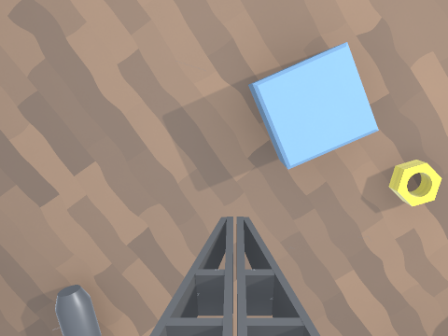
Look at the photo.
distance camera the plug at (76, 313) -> Around 0.189 meters.
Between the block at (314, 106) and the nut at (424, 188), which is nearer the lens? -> Looks like the block.
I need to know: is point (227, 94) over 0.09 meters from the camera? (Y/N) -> Y
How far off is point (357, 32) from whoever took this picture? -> It's 0.181 meters away.
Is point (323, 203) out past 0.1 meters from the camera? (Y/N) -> Y
